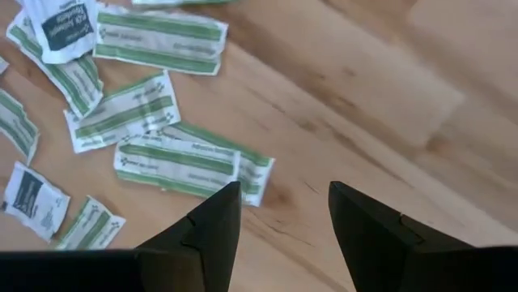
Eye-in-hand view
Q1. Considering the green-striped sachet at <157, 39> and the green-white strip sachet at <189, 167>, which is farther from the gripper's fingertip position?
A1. The green-striped sachet

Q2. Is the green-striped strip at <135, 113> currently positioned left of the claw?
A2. Yes

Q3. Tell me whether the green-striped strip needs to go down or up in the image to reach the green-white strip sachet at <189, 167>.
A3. Down

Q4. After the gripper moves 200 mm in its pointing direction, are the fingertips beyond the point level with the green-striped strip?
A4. Yes

